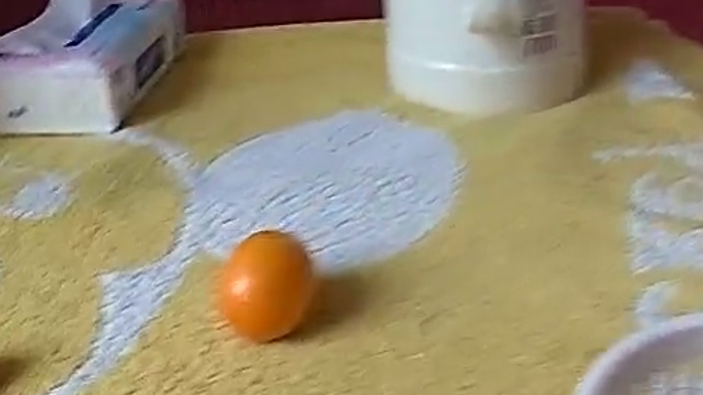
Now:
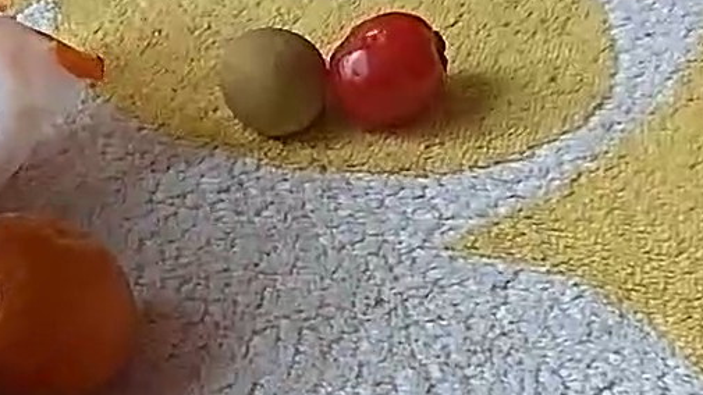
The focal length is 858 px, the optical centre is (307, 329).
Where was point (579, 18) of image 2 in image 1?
[86, 302]
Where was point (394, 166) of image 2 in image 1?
out of view
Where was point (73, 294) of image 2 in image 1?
out of view
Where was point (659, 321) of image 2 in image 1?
out of view
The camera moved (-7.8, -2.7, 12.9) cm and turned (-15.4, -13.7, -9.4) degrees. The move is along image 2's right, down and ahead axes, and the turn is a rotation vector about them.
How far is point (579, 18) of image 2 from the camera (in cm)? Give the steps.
Match in image 1: (86, 302)
Lens distortion: too large to triangulate
Depth ≈ 23.0 cm
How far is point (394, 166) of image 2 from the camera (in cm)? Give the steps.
Match in image 1: out of view, so can't triangulate
Depth ≈ 20.1 cm
